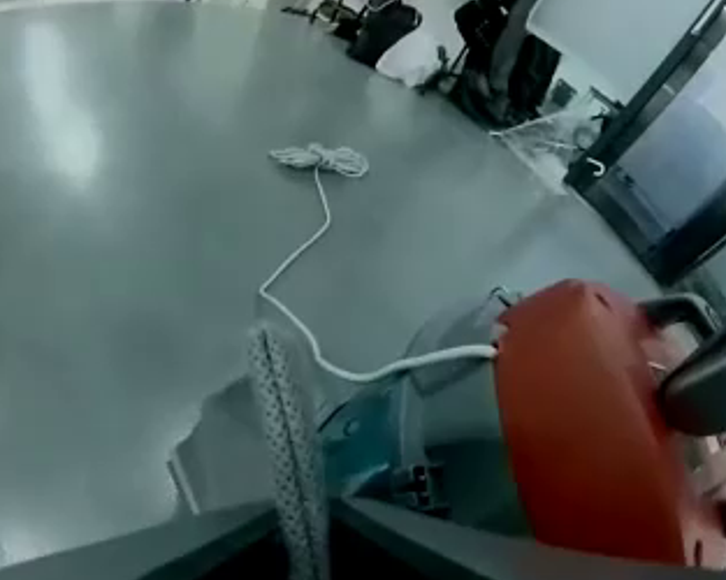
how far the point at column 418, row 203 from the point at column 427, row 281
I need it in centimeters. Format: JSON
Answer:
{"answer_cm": 33.1}
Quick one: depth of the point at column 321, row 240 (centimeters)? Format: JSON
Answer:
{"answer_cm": 76.1}
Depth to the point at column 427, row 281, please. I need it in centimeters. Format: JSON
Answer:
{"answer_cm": 84.3}
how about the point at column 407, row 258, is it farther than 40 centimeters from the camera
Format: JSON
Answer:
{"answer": true}
